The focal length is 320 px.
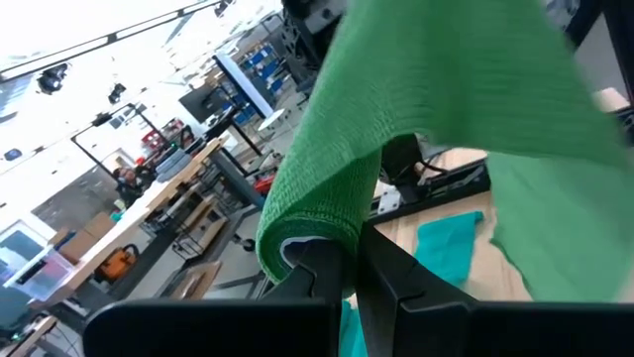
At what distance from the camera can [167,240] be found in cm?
247.7

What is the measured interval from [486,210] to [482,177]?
6.2 cm

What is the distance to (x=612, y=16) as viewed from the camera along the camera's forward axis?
376mm

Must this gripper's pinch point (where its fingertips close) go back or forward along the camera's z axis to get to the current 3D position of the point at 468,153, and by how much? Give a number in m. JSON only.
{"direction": "forward", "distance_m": 0.566}

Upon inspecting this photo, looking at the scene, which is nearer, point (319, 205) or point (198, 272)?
point (319, 205)

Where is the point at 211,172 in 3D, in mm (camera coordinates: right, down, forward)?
(-983, -83, 2927)

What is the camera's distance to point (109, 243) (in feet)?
5.063

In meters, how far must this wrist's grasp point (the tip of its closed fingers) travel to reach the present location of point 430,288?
0.049

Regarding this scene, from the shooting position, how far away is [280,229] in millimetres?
94

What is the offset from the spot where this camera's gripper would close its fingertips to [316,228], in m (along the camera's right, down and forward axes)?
(-0.011, -0.006, -0.018)

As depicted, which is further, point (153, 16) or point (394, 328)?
point (153, 16)

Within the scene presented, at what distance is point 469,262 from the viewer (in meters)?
0.482

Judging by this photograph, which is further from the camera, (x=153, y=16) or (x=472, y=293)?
(x=153, y=16)

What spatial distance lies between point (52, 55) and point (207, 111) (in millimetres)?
1727

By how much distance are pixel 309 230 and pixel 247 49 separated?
514.8 cm

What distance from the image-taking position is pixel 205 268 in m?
2.181

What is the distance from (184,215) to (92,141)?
2.206 metres

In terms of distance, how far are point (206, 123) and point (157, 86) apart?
0.818 meters

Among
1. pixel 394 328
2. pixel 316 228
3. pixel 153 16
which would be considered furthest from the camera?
pixel 153 16

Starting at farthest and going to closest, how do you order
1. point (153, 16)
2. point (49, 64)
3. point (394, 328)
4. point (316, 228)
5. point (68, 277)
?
point (153, 16) → point (49, 64) → point (68, 277) → point (316, 228) → point (394, 328)

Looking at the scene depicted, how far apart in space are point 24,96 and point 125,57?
117.1 centimetres

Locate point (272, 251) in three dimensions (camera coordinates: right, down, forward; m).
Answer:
(-0.014, 0.022, 0.099)

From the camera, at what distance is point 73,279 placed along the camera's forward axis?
1376 millimetres

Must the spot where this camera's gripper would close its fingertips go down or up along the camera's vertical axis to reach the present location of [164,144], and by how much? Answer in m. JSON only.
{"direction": "up", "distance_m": 0.485}

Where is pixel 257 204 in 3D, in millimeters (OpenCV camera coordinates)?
(-492, 187, 2546)

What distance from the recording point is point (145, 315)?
35 mm

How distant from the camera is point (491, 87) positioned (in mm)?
106
